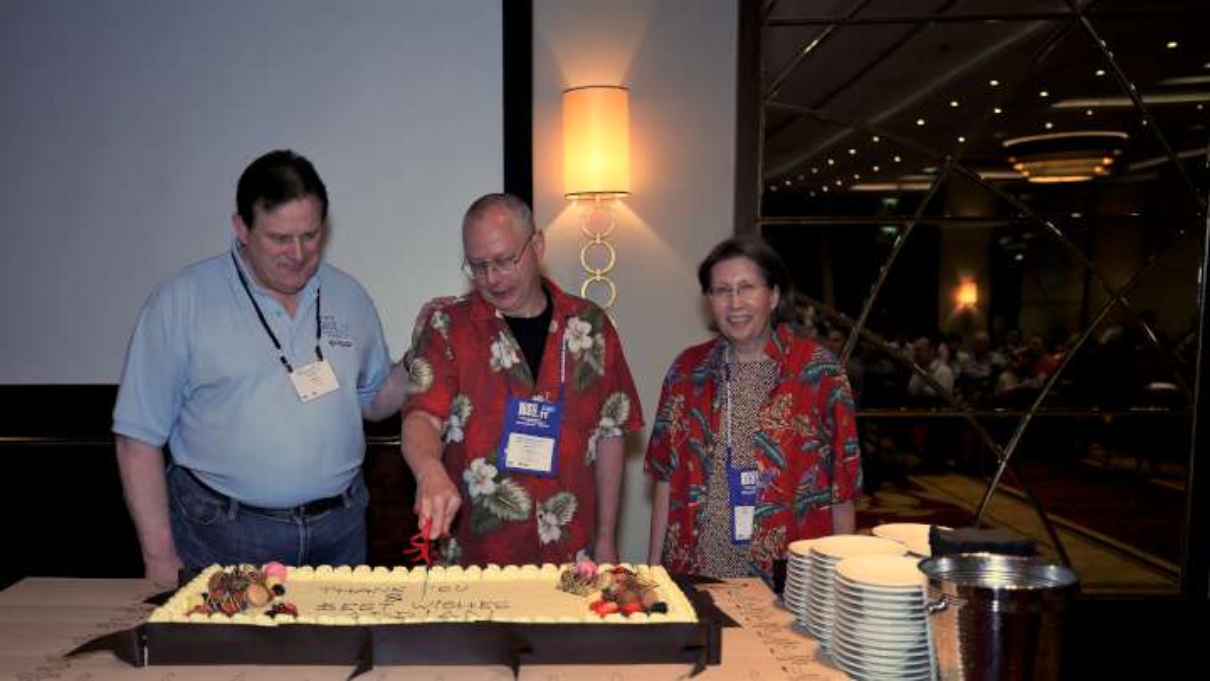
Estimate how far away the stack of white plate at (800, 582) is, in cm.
167.4
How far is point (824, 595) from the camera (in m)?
1.582
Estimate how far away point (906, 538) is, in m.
1.713
